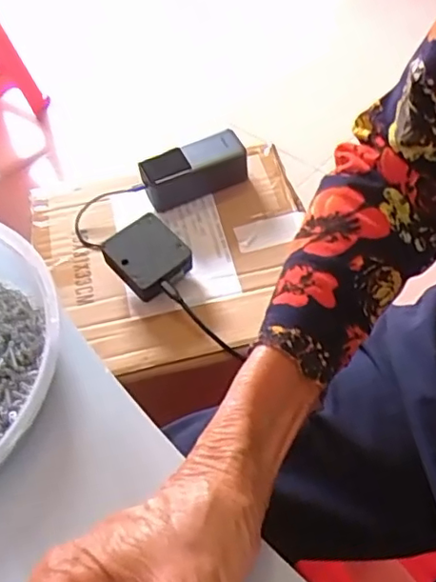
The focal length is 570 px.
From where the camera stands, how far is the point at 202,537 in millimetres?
207

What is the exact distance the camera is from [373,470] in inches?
17.39

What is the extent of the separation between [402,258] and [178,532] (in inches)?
7.97

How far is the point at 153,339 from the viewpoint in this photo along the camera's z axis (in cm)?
62.5

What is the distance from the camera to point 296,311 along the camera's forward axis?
286 millimetres

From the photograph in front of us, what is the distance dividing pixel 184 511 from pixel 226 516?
0.016 m

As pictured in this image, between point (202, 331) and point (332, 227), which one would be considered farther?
point (202, 331)

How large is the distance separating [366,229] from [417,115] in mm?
66

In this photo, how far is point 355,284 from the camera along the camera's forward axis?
30.6 centimetres

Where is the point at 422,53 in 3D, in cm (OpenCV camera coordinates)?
(10.8, -12.5, 29.3)

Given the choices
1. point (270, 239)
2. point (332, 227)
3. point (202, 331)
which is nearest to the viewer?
point (332, 227)

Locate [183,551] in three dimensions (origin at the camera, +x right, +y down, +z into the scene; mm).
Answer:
(-12, 92, 202)

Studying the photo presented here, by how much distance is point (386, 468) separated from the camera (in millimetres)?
441

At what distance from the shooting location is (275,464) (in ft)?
0.832

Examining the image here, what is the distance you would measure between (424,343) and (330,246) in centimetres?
16.3

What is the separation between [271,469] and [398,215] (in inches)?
6.49

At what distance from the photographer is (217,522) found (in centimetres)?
21.2

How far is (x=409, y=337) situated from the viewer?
434 millimetres

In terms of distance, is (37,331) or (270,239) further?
(270,239)

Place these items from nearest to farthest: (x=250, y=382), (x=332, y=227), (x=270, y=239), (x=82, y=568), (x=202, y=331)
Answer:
(x=82, y=568), (x=250, y=382), (x=332, y=227), (x=202, y=331), (x=270, y=239)

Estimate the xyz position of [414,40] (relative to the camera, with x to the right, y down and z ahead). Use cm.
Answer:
(83.3, -105.7, 234.7)

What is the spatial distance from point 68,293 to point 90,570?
0.497m

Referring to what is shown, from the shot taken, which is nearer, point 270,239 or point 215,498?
point 215,498
